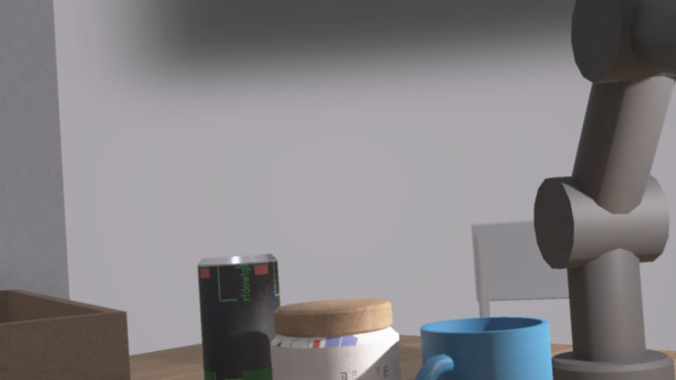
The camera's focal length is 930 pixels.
1. Distance between the jar at (336, 341) and the point at (497, 326) please
10.5 centimeters
2. Distance between the point at (256, 282) and the point at (541, 360) please
19.1 centimeters
3. Distance between the point at (647, 10) and the point at (376, 335) please
26.4 centimeters
4. Distance between the point at (181, 367) and the point at (623, 379) please
53.6 centimeters
5. What distance is the jar at (336, 341) from the camera at?
51.6 centimeters
